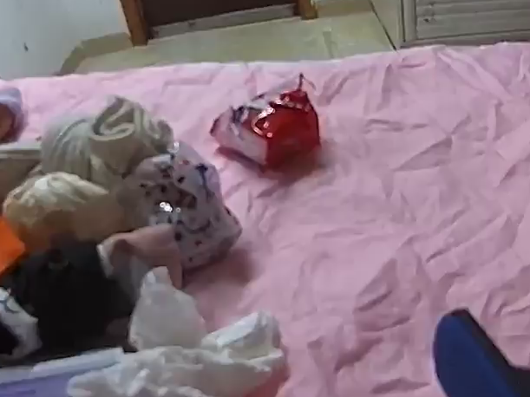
The true width of the red snack wrapper is 0.039 m.
A ruler laid along the red snack wrapper would read about 0.056 m.
The red snack wrapper lies at roughly 0.280 m from the camera.
